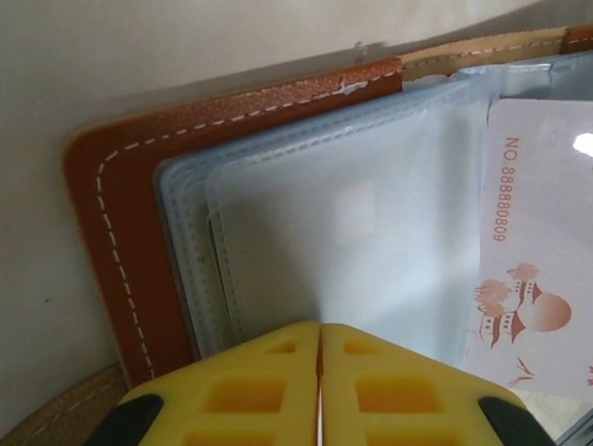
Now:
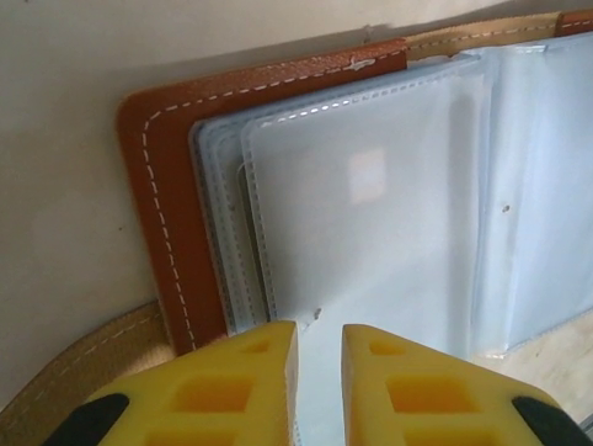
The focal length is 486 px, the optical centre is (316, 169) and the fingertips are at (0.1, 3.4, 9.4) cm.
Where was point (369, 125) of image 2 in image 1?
[356, 157]
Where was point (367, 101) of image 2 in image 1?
[353, 132]
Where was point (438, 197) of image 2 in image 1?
[431, 233]
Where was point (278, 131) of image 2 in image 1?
[255, 170]
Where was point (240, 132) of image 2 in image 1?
[211, 173]
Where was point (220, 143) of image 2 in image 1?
[187, 187]
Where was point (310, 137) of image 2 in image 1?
[291, 174]
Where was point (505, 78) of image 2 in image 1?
[502, 101]
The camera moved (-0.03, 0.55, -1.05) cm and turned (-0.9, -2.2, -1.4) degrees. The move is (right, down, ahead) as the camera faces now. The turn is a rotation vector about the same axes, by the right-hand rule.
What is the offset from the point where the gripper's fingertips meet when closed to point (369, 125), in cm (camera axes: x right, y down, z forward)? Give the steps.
Match in image 1: (356, 157)
Lens distortion: small
Without the rotation = (356, 157) rotated by (0.9, 2.2, 1.4) degrees = (375, 151)
Parallax in y = 151 − 125 = 26 px
Pixels from centre = 151 − 169 = -18 px
Depth = (focal length × move down − pixels from centre × move ahead) ÷ parallax = (486 × 0.55 − (-18) × (-1.05)) ÷ 26 = (267.3 − 18.9) ÷ 26 = 248.4 ÷ 26 = 9.6 cm
Right of the camera = (x − centre x) × depth ÷ focal length = (369 − 316) × 9.6 ÷ 486 = 1.0 cm
Down from the camera = (y − centre y) × depth ÷ focal length = (125 − 169) × 9.6 ÷ 486 = -0.9 cm
Offset = (right, down, depth) − fingertips = (1.0, -0.9, 9.6) − (0.1, 3.4, 9.4) = (0.9, -4.3, 0.2) cm
Between the fingers? no
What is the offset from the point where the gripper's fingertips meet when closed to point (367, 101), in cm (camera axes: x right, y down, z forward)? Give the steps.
Match in image 1: (353, 132)
Lens distortion: small
Without the rotation = (353, 132) rotated by (0.9, 2.2, 1.4) degrees = (373, 125)
Parallax in y = 125 − 101 = 24 px
Pixels from centre = 125 − 169 = -44 px
Depth = (focal length × move down − pixels from centre × move ahead) ÷ parallax = (486 × 0.55 − (-44) × (-1.05)) ÷ 24 = (267.3 − 46.2) ÷ 24 = 221.1 ÷ 24 = 9.2 cm
Right of the camera = (x − centre x) × depth ÷ focal length = (367 − 316) × 9.2 ÷ 486 = 1.0 cm
Down from the camera = (y − centre y) × depth ÷ focal length = (101 − 169) × 9.2 ÷ 486 = -1.3 cm
Offset = (right, down, depth) − fingertips = (1.0, -1.3, 9.2) − (0.1, 3.4, 9.4) = (0.9, -4.7, -0.2) cm
Between the fingers? no
